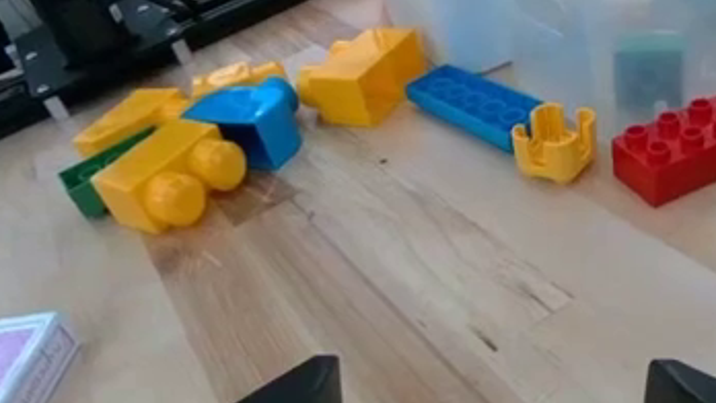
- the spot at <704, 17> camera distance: 10.8 inches
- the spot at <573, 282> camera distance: 9.9 inches
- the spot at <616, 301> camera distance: 9.3 inches
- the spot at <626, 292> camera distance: 9.4 inches
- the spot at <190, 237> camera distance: 14.2 inches
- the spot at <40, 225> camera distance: 16.7 inches
